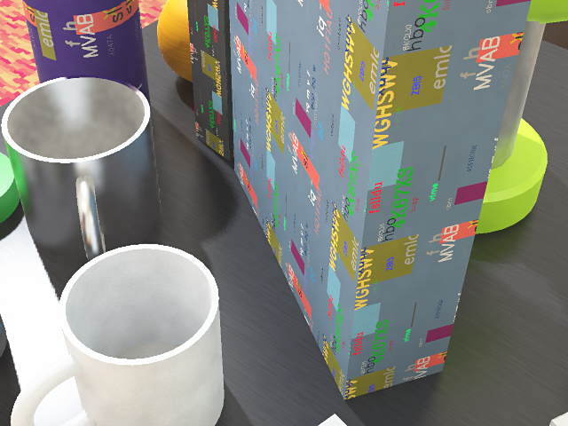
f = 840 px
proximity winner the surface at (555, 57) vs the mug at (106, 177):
The mug at (106, 177).
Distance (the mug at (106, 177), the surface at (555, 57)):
405 mm.
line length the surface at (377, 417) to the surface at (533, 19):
232 mm.
